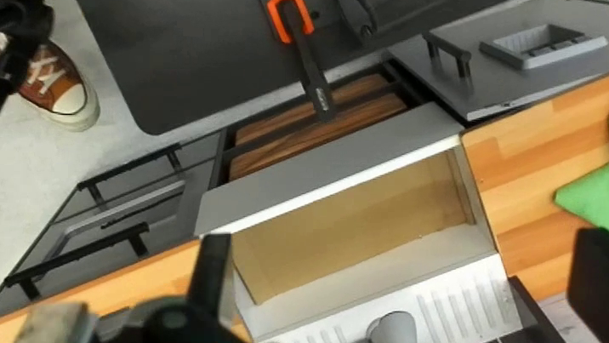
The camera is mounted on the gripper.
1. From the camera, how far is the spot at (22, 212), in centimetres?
Roughly 134.8 cm
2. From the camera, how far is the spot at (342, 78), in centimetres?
Roughly 127.4 cm
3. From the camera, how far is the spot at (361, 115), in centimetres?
Roughly 104.1 cm
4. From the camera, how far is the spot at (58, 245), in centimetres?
Roughly 102.4 cm
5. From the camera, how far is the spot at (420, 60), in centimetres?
Roughly 105.7 cm
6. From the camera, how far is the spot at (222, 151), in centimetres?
Roughly 114.3 cm
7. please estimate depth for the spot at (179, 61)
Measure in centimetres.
Roughly 55.1 cm
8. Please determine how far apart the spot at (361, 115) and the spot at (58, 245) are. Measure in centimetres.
Roughly 54.6 cm
